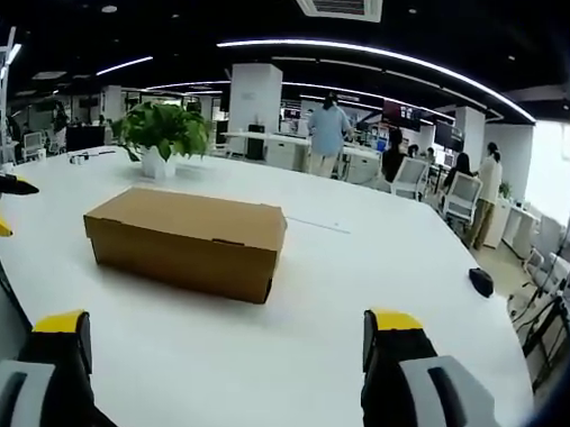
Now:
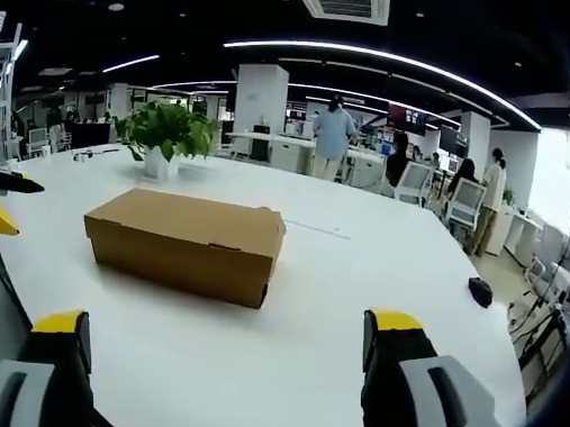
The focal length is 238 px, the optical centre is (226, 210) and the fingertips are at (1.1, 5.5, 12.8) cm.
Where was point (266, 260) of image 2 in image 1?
[270, 253]
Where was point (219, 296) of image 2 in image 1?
[222, 292]
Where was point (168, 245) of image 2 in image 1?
[169, 242]
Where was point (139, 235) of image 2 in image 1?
[141, 233]
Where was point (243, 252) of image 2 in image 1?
[247, 246]
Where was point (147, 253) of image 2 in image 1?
[149, 251]
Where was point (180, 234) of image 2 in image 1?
[182, 231]
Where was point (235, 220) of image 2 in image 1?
[237, 216]
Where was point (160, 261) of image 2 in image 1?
[161, 259]
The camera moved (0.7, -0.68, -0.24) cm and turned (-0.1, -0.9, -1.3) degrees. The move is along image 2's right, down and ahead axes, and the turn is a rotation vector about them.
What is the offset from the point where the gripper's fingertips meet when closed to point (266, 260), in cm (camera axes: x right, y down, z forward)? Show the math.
Match in image 1: (270, 253)
Lens distortion: small
Without the rotation = (270, 253) rotated by (0.1, 0.9, 1.3) degrees = (273, 254)
Parallax in x = 273 - 266 = 7 px, too small to triangulate
Depth by eye ≈ 27.5 cm
Right of the camera ≈ 4.8 cm
Down from the camera ≈ 5.9 cm
From the fingertips = (right, down, depth) - fingertips = (4.8, 5.9, 27.5) - (1.1, 5.5, 12.8) = (3.7, 0.4, 14.7) cm
Is that point where the fingertips would close? no
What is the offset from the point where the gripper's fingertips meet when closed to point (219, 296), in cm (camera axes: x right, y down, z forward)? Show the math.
Match in image 1: (222, 292)
Lens distortion: small
Without the rotation = (222, 292) rotated by (0.1, 0.9, 1.3) degrees = (224, 291)
Parallax in x = 224 - 219 = 5 px, too small to triangulate
Depth by eye ≈ 32.0 cm
Right of the camera ≈ -0.9 cm
Down from the camera ≈ 12.1 cm
From the fingertips = (right, down, depth) - fingertips = (-0.9, 12.1, 32.0) - (1.1, 5.5, 12.8) = (-2.0, 6.6, 19.2) cm
Is that point where the fingertips would close? no
